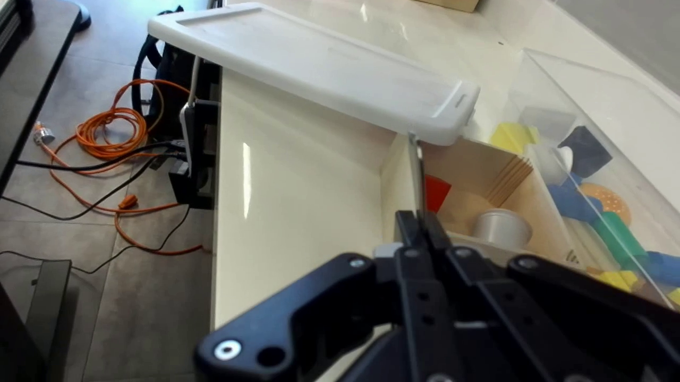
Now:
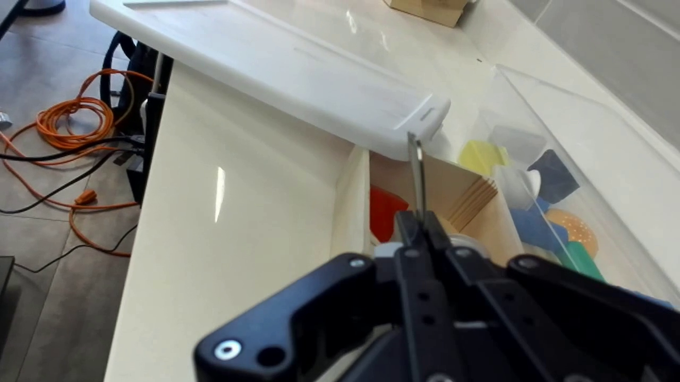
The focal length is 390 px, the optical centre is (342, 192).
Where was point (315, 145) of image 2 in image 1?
[356, 137]
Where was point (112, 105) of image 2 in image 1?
[144, 113]
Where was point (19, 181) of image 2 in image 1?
[67, 190]
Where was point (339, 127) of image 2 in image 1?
[382, 119]
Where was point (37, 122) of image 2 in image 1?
[77, 134]
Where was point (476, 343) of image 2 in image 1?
on the gripper
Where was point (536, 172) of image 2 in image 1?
[568, 148]
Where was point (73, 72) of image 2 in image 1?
[104, 85]
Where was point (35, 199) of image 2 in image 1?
[83, 207]
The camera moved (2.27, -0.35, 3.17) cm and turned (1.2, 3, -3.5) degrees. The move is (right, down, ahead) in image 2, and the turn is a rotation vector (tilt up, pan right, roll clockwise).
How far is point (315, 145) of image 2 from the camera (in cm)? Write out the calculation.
In image 1: (356, 137)
Lens distortion: small
Corrected for the turn = (356, 137) rotated by (-1.2, -3, 3.5) degrees = (339, 146)
Disparity in x = 339 - 315 = 24 px
Pixels from centre = 339 - 342 = -3 px
Depth = (focal length * move right - pixels from centre * move ahead) / disparity = (390 * 2.27 - (-3) * 3.17) / 24 = (885.3 - (-9.51)) / 24 = 894.81 / 24 = 37.3 cm
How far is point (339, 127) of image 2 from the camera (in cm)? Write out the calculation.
In image 1: (382, 119)
Lens distortion: small
Corrected for the turn = (382, 119) rotated by (-1.2, -3, 3.5) degrees = (365, 130)
Disparity in x = 365 - 339 = 26 px
Pixels from centre = 365 - 342 = 23 px
Depth = (focal length * move right - pixels from centre * move ahead) / disparity = (390 * 2.27 - 23 * 3.17) / 26 = (885.3 - 72.91) / 26 = 812.39 / 26 = 31.2 cm
